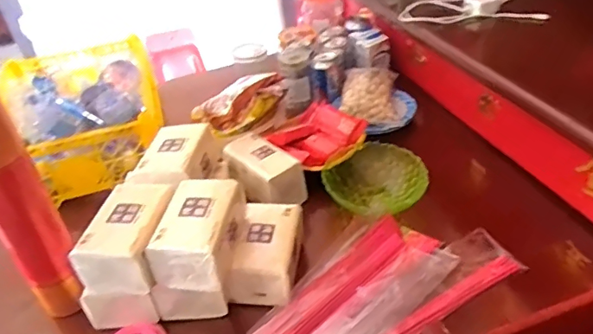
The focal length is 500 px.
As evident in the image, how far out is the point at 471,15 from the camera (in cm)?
91.5

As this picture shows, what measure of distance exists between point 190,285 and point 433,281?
316 mm

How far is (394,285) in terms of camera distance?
25.80 inches

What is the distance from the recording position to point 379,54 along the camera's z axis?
110.6 cm

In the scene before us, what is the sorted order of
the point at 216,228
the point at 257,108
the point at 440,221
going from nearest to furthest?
the point at 216,228 < the point at 257,108 < the point at 440,221

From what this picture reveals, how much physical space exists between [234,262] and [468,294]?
306 mm

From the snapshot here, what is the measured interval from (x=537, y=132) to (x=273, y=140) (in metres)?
0.507

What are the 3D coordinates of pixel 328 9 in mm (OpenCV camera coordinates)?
(85, -422, 1334)

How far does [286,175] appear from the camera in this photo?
788 millimetres

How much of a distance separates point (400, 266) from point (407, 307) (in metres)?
0.065

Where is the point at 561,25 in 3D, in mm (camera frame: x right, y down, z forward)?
(577, -308, 1080)

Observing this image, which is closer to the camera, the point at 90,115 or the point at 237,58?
the point at 90,115

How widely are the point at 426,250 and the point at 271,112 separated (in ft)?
1.317

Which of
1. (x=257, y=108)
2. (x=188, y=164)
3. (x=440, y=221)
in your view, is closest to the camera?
(x=188, y=164)

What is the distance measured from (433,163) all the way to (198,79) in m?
0.664

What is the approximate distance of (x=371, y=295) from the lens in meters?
0.645

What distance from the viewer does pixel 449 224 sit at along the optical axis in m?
1.017

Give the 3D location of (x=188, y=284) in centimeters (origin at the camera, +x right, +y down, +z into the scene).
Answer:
(-13.3, 14.4, 61.0)

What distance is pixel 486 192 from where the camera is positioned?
1.004 meters

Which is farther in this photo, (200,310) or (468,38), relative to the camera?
(468,38)

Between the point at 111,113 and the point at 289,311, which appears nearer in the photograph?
the point at 289,311

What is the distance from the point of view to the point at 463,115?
0.978 meters

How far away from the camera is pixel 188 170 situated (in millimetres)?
774
